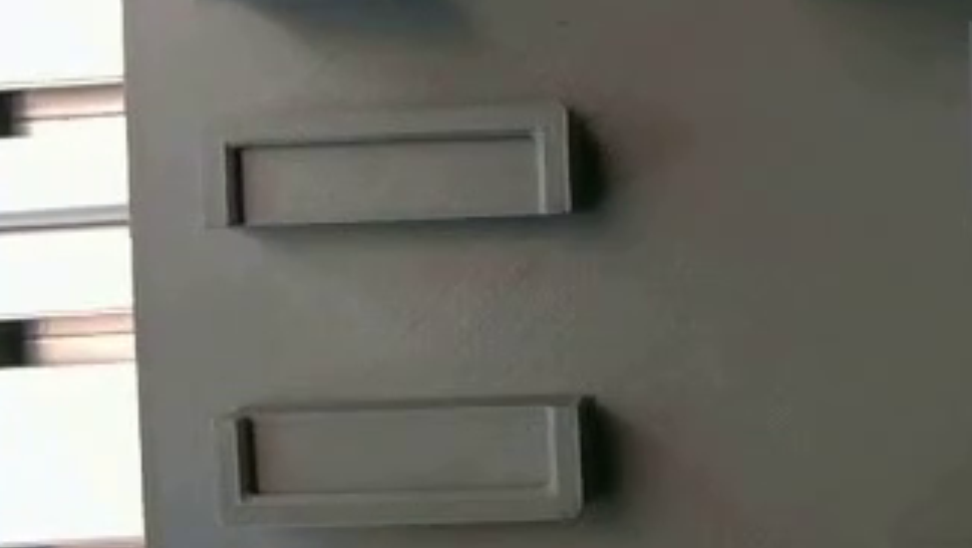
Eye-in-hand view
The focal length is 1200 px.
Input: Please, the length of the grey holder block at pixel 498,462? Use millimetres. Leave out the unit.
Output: 56
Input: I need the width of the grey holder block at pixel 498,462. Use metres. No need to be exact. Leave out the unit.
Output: 0.02
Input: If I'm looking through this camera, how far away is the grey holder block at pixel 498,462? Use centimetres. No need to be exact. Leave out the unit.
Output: 19
